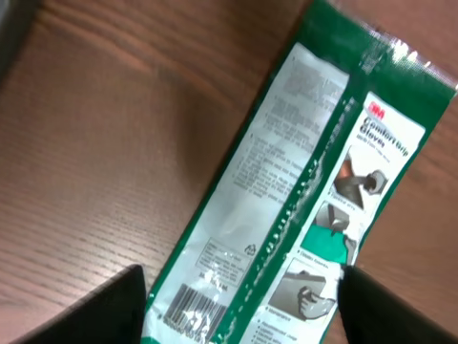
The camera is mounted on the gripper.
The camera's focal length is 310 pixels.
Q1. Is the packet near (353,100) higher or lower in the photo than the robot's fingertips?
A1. Higher.

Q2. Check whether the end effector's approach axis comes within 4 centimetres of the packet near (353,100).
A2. No.

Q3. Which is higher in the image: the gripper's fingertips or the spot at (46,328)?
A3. The gripper's fingertips.

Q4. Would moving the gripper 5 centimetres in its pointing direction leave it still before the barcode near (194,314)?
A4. Yes.

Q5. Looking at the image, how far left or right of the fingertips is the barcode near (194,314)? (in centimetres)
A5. Left: 3 centimetres.

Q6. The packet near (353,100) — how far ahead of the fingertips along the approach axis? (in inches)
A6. 7 inches.

